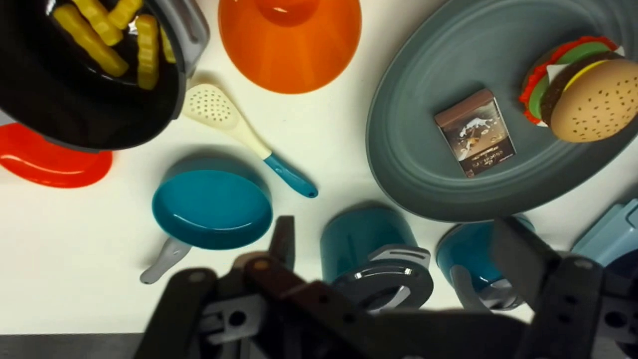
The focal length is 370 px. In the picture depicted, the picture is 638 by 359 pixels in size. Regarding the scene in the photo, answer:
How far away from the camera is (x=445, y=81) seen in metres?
0.304

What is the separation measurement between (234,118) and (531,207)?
30.8 cm

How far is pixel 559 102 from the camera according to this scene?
0.893 feet

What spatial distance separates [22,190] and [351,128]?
317 mm

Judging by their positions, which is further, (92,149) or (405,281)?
(405,281)

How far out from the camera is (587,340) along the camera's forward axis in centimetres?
7.7

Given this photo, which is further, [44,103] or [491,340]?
[44,103]

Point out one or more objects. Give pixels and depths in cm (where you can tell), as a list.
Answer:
- orange cup (289,55)
- toy burger (592,99): 26.0 cm
- slotted spoon (244,134): 32.2 cm
- black pot (100,107): 25.1 cm
- chocolate box (475,132): 31.5 cm
- grey plate (398,189): 35.5 cm

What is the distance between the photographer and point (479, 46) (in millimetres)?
288

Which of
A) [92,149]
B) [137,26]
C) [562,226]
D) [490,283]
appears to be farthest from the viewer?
[562,226]

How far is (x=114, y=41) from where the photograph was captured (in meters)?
0.248

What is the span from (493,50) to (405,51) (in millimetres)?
77

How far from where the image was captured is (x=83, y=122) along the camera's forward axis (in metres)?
0.235

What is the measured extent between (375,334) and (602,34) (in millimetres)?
330

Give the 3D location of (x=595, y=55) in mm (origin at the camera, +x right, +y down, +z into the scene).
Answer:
(200, -92, 267)

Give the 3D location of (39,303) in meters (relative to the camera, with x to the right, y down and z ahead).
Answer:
(-0.359, 0.158, 0.468)

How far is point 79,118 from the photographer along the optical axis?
0.774 ft

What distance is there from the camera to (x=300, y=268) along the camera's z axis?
46.1 cm
